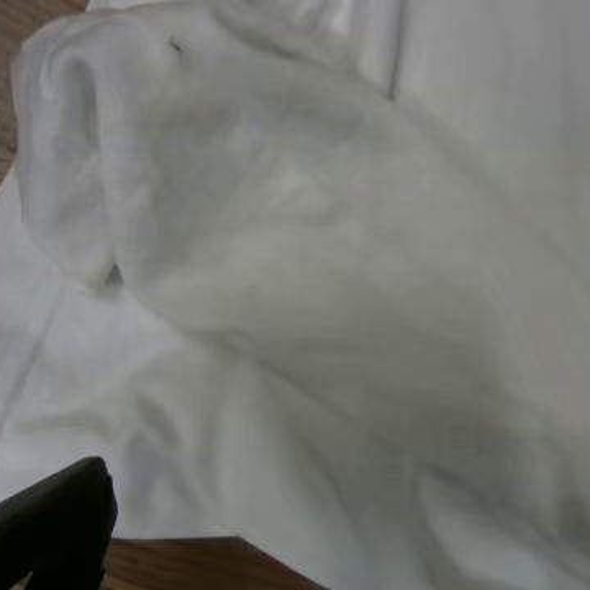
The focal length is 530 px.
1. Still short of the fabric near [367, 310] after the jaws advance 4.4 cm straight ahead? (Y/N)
Y
